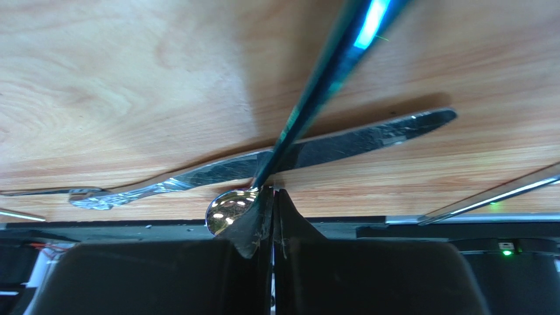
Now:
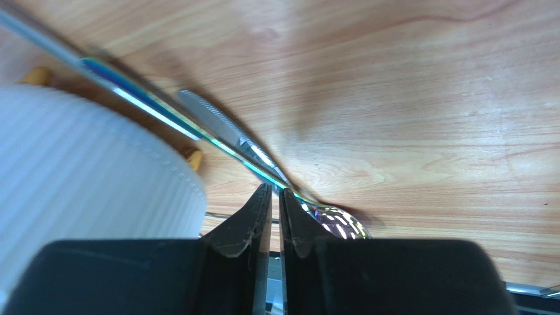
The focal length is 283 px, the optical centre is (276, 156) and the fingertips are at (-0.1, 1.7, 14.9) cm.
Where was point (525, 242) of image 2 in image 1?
[388, 173]
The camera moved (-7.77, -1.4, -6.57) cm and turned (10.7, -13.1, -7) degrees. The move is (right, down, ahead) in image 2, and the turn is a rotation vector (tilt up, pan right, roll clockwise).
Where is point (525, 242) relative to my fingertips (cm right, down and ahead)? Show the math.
Same point in image 1: (388, 173)
Lens distortion: small
Corrected for the turn = (388, 173) rotated by (-10.7, 13.1, 7) degrees = (471, 254)
Shift in x = 471 - 525 = -54 px
Pixels from centre = 471 - 276 = 195 px
Depth = (focal length * move right - pixels from centre * move ahead) / shift = (283 * (-7.77) - 195 * (-6.57)) / (-54) = (-2198.91 - (-1281.15)) / (-54) = -917.76 / (-54) = 17.0 cm
Right of the camera = (x - centre x) * depth / focal length = (525 - 276) * 17.0 / 283 = 15.0 cm
Down from the camera = (y - centre y) * depth / focal length = (242 - 156) * 17.0 / 283 = 5.2 cm
Offset = (right, down, depth) - fingertips = (15.0, 5.2, 17.0) - (-0.1, 1.7, 14.9) = (15.1, 3.5, 2.1) cm
Would closing now pinch that exact spot? no
